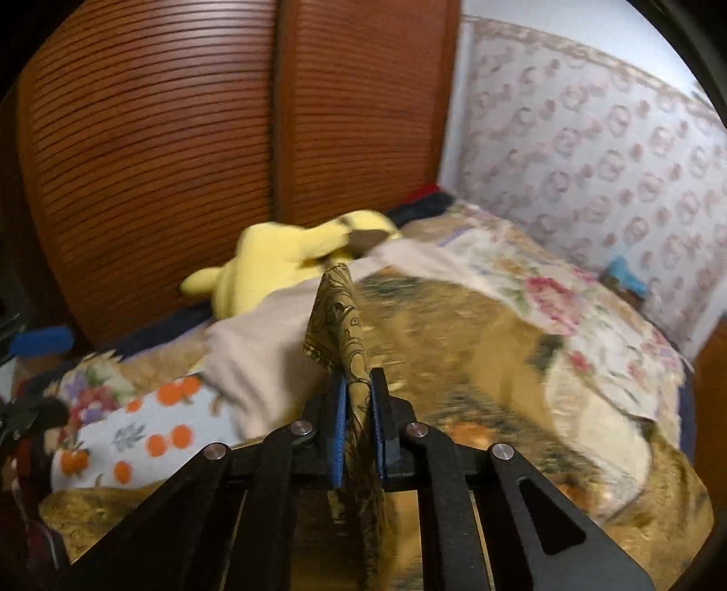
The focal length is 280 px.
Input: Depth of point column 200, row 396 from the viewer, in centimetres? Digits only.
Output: 19.1
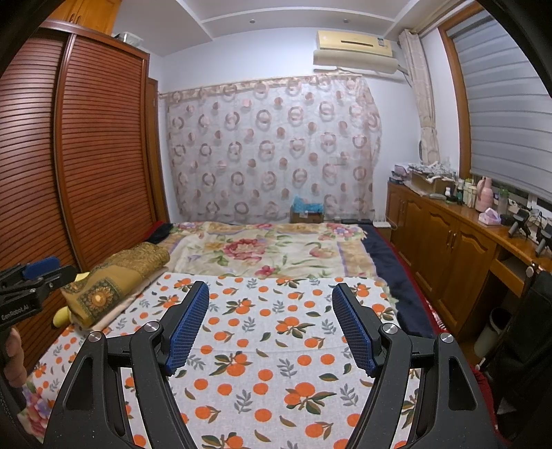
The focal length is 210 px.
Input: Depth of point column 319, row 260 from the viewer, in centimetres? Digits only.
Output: 108.2
